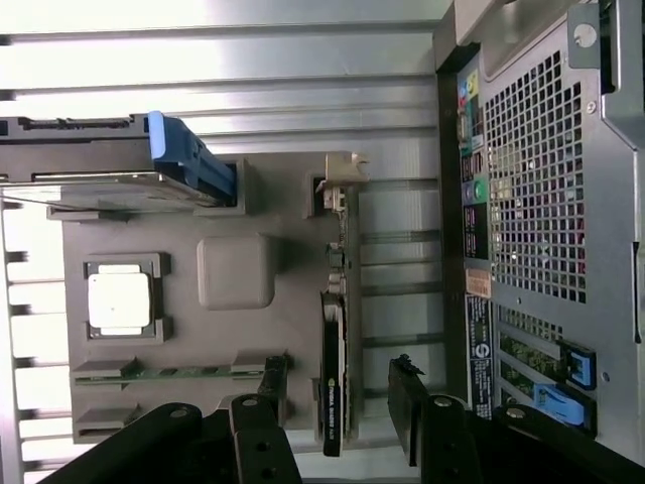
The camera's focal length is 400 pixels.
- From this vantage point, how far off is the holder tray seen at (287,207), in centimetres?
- 29.5 centimetres
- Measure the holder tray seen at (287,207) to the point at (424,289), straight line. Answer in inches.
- 4.8 inches
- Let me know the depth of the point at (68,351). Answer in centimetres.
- 29.2 centimetres
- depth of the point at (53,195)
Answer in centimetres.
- 18.0 centimetres
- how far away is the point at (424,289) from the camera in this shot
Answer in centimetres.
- 30.6 centimetres
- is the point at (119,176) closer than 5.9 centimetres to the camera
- No
